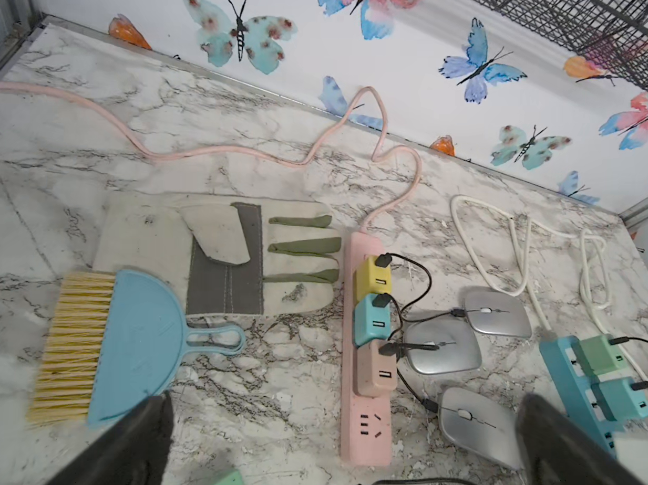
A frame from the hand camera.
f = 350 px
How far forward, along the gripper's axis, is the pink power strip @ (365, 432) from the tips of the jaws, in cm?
14.4 centimeters

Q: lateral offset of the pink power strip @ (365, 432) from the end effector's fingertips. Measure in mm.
26 millimeters right

